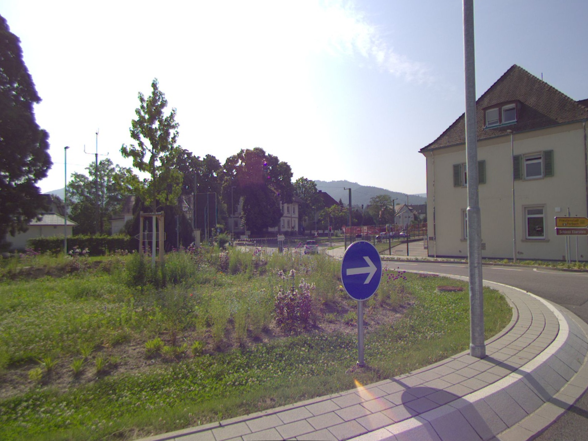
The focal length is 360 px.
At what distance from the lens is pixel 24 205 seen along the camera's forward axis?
3025cm

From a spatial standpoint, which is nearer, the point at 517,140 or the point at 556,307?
the point at 556,307

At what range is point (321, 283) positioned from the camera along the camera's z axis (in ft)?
22.6

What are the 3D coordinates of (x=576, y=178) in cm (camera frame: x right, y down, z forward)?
(1794, -254, 2314)

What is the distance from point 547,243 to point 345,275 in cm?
2634

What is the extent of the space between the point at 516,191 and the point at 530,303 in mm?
22663

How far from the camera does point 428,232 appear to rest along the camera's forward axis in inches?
1200

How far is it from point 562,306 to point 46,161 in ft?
132

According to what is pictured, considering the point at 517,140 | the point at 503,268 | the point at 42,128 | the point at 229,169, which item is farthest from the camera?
the point at 229,169

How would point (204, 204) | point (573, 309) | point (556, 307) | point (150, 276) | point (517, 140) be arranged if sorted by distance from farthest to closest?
point (204, 204)
point (517, 140)
point (150, 276)
point (573, 309)
point (556, 307)

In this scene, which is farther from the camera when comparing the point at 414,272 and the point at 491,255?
the point at 491,255

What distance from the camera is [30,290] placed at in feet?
26.9

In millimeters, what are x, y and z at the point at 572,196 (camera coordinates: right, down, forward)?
(17787, -1480, 23253)

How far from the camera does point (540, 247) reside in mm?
24562

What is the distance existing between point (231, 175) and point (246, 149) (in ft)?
19.0

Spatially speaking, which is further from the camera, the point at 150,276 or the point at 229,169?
the point at 229,169

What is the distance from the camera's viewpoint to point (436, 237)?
2995 cm

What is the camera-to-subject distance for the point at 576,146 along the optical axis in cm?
2312

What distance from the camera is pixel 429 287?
994cm

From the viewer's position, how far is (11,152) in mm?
29141

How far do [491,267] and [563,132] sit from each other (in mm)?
13279

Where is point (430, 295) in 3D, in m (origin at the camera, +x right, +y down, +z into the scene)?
(3.25, 1.71, 8.61)

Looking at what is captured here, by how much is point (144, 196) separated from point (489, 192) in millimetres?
24721
